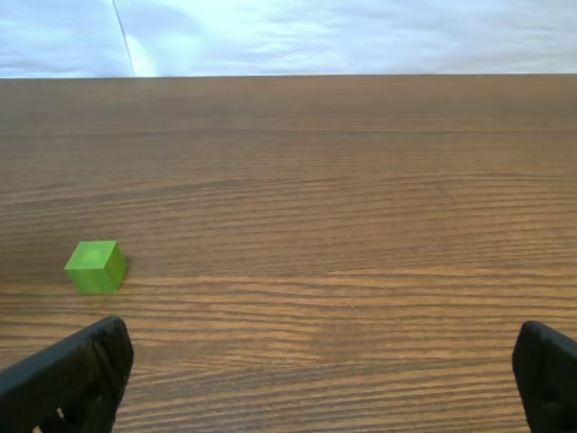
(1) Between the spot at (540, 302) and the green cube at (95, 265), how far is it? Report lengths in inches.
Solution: 12.1 in
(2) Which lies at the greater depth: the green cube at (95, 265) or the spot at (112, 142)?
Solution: the spot at (112, 142)
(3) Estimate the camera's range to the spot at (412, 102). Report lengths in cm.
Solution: 50.6 cm
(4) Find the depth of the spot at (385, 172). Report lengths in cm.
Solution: 38.6 cm
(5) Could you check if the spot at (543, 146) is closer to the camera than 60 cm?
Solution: yes
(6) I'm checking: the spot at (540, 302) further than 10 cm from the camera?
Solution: yes
